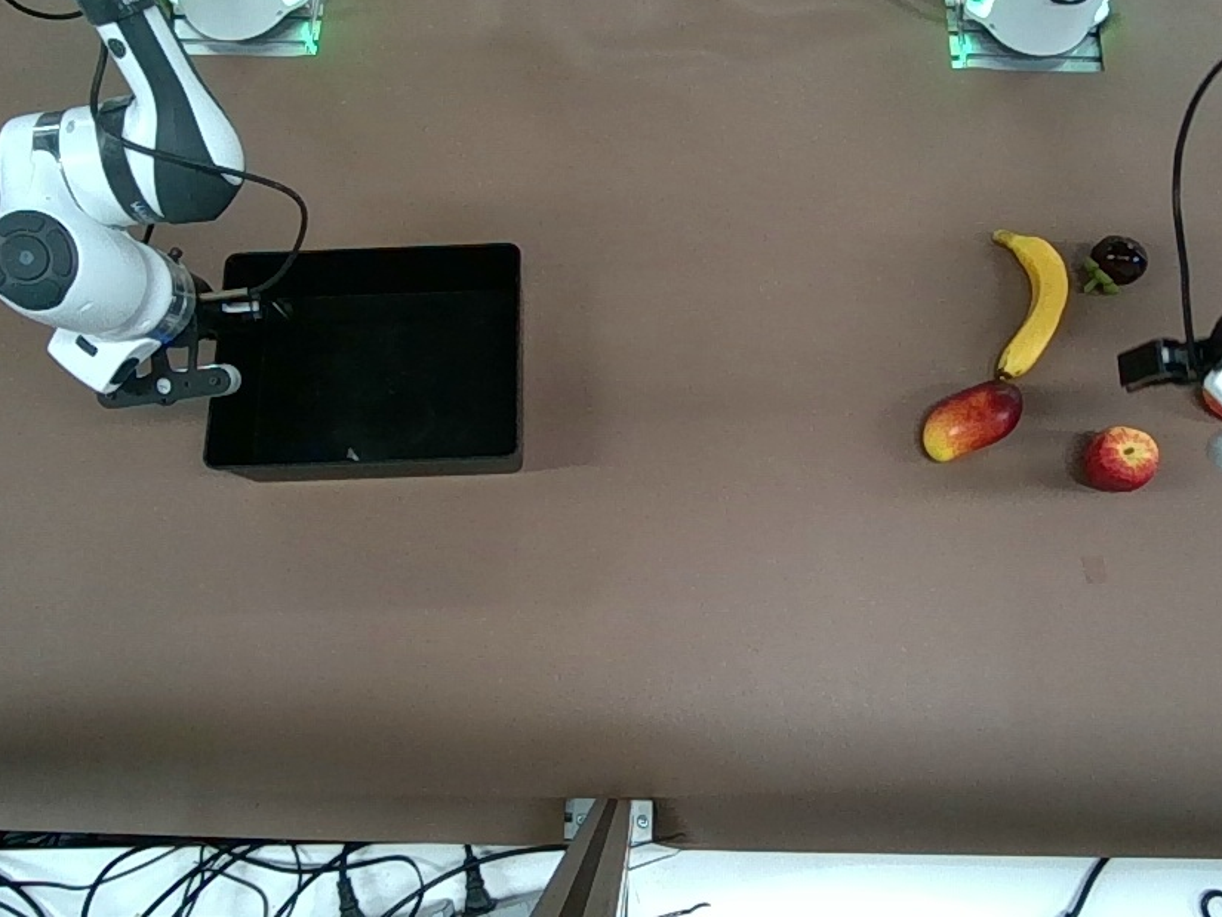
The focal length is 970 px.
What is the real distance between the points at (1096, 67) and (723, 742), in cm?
96.4
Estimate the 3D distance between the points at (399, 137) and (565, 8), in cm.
27.9
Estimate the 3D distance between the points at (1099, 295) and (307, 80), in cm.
101.7
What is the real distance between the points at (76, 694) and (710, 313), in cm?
79.5
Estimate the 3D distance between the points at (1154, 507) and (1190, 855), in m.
0.350
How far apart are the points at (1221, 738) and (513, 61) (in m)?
1.120
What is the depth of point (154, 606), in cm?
103.0
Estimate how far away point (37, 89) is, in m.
1.238
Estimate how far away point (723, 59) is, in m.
1.251
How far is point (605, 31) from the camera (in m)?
1.259
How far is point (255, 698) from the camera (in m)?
1.001
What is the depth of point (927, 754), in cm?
98.6
